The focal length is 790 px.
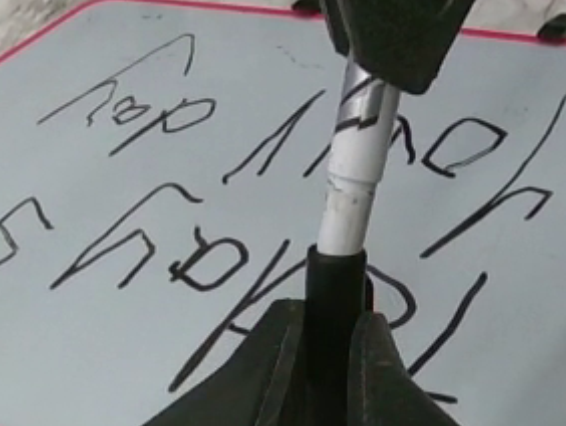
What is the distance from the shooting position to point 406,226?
30.5cm

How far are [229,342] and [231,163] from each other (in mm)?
111

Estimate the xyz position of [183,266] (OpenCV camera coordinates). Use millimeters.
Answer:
(-39, 21, 317)

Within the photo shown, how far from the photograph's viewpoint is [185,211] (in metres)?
0.345

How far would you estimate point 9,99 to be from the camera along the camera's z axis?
471 mm

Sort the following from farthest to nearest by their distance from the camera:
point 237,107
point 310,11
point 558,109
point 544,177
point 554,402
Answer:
point 310,11
point 237,107
point 558,109
point 544,177
point 554,402

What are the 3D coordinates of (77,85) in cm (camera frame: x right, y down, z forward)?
(-11.7, -7.3, 46.6)

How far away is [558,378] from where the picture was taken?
0.234m

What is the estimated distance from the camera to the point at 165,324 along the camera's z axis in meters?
0.294

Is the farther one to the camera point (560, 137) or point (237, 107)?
point (237, 107)

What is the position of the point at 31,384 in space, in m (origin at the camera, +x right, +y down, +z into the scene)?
(-0.089, 0.061, 0.286)

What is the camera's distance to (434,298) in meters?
0.272

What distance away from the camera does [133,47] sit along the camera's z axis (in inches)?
19.28

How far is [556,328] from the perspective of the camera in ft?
0.817

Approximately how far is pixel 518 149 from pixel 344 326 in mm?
209

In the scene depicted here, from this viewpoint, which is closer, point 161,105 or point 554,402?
point 554,402

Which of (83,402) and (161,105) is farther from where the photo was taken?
(161,105)

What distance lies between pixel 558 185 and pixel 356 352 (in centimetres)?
21.2

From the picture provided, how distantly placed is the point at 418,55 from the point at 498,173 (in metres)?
0.206

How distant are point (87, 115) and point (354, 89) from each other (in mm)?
326

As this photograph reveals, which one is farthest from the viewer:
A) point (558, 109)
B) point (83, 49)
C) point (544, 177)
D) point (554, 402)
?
point (83, 49)

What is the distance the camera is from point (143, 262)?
325 millimetres

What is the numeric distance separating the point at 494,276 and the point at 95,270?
0.160 m
